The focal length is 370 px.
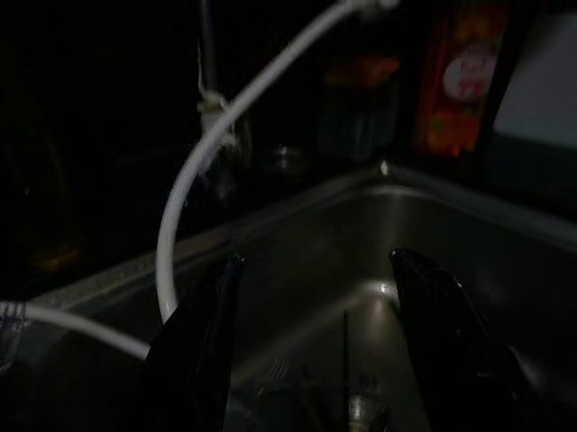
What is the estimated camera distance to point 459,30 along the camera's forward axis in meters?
0.478

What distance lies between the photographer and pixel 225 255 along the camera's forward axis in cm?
41.9

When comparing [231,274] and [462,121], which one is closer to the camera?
[231,274]

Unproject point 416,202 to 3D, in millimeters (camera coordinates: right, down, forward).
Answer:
(190, -16, 540)

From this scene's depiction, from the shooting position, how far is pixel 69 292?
32.6 cm

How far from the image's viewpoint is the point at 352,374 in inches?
19.73

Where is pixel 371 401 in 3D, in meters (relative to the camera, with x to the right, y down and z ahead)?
(0.107, 0.245, 0.469)

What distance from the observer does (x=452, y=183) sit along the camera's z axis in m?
0.519

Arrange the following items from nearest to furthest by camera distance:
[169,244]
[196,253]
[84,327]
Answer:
[169,244]
[84,327]
[196,253]

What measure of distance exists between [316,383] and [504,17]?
545mm

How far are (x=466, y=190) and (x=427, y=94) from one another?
0.516 ft

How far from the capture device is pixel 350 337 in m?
0.548

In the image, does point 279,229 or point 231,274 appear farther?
point 279,229

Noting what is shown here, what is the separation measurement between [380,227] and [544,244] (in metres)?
0.215

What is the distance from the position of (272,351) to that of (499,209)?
364 millimetres

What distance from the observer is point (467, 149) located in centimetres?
56.9

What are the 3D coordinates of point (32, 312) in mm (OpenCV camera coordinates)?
(-215, 83, 302)

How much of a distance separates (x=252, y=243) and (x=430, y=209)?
0.881ft

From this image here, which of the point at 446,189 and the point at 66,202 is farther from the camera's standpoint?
the point at 446,189

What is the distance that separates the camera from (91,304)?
0.332 metres

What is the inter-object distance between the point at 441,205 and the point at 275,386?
1.116 ft

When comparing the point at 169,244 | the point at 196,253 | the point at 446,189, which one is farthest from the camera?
the point at 446,189

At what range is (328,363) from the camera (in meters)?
0.514
